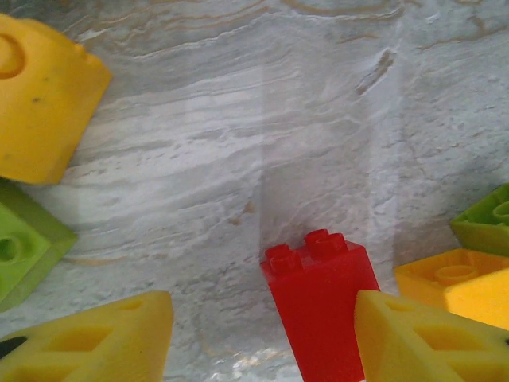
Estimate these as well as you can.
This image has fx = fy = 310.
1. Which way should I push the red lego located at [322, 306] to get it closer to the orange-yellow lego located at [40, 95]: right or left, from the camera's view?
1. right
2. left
2. left
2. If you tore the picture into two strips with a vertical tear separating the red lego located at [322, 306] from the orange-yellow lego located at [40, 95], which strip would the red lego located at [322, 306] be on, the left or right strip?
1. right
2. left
1. right
